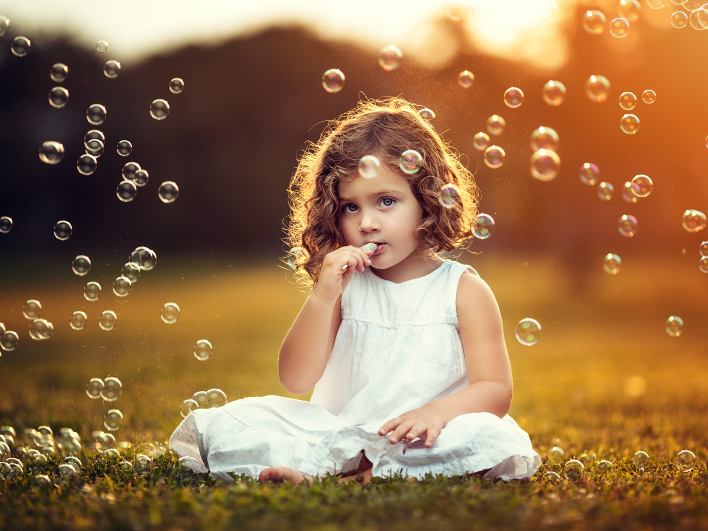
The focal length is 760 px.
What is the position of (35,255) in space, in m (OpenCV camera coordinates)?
(-4.68, -0.15, 11.17)

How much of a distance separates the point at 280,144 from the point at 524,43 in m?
10.7

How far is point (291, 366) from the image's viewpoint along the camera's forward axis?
257cm

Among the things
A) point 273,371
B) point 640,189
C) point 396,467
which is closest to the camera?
point 396,467

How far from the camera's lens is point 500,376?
245cm

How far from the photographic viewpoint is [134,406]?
433 centimetres

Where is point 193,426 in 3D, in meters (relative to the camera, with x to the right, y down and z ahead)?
(-0.54, 0.54, 2.55)

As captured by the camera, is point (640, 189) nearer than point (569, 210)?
Yes

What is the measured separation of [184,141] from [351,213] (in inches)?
629

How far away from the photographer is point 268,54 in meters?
20.0

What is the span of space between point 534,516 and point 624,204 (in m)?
11.7

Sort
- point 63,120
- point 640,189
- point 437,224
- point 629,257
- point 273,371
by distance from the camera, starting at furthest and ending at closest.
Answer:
point 629,257
point 63,120
point 273,371
point 640,189
point 437,224

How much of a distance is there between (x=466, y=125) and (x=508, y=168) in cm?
564

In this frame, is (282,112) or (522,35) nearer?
(522,35)

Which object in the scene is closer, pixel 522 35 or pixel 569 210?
pixel 522 35

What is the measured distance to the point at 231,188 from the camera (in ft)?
55.0

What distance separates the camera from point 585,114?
402 inches

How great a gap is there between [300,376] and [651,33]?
8680mm

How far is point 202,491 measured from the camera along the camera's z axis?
2013mm

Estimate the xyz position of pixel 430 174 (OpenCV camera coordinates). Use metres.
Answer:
(0.28, -0.33, 2.76)

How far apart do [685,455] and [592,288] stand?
1201 cm

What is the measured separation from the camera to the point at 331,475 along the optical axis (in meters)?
2.30

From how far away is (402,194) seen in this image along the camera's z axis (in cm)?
260
